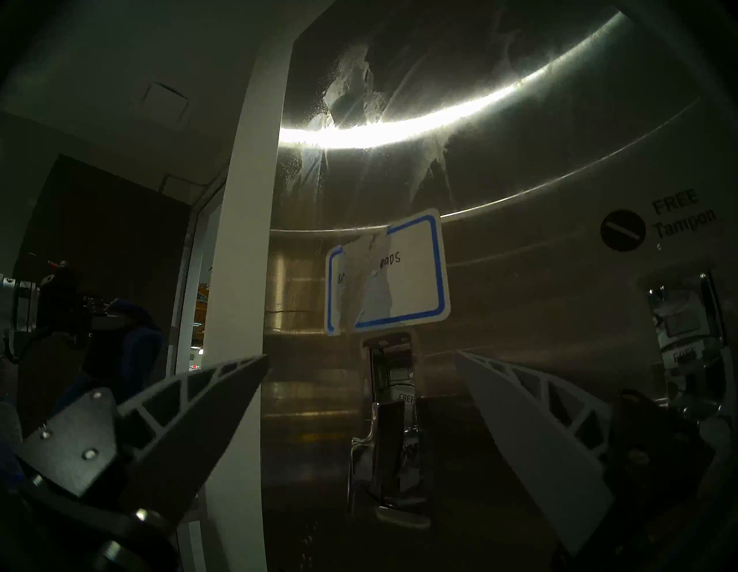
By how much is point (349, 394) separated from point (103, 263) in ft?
5.960

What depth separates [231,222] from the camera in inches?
19.40

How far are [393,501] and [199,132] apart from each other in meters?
2.056

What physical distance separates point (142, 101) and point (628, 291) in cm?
212.1

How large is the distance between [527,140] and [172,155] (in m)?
2.199

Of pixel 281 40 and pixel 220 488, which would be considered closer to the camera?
pixel 220 488

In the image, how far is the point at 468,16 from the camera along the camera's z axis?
0.158 metres

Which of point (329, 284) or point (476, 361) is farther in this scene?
point (329, 284)

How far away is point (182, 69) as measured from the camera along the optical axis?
1.216 meters

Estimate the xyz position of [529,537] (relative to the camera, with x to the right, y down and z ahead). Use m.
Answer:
(0.062, 0.096, 0.083)

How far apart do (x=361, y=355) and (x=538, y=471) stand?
106 millimetres

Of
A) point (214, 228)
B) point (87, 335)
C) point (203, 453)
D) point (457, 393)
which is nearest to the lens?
point (203, 453)

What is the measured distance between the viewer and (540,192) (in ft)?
0.361

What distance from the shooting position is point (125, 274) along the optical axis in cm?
139.1

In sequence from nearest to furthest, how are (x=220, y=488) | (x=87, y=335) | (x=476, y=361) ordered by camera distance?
(x=476, y=361)
(x=220, y=488)
(x=87, y=335)

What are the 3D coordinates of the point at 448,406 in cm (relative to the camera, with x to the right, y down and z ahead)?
(3.6, 5.3, 11.8)

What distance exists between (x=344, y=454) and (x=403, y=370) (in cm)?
6.2

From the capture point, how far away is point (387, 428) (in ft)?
0.387

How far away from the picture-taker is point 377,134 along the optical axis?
19.0 cm

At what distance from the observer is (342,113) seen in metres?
0.228

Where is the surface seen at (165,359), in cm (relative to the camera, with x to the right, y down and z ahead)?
(-112.8, 43.1, 146.2)

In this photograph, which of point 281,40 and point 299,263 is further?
point 281,40

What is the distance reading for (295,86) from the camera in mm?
315
